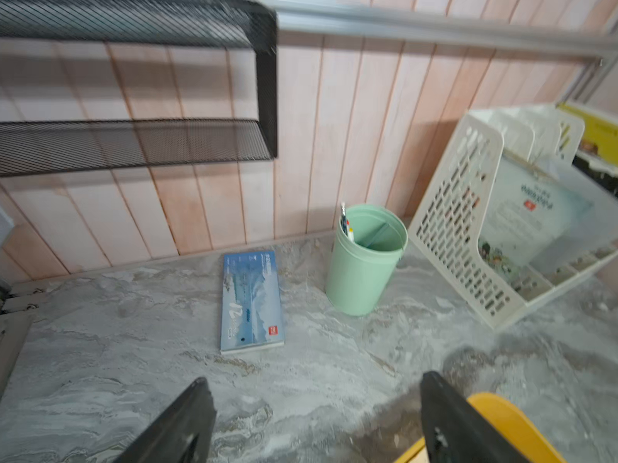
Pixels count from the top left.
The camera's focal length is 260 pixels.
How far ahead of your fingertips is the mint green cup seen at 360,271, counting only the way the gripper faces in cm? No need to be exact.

26

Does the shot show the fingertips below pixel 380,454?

no

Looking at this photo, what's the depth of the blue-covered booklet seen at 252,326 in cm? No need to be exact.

41

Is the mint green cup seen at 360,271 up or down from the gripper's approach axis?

down

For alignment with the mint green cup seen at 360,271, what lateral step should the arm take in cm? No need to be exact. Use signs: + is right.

7

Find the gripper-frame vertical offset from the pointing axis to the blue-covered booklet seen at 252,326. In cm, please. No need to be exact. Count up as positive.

-21

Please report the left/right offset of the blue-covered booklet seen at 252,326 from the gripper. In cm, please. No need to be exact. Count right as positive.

-10

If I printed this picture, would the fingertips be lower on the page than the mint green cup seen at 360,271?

yes

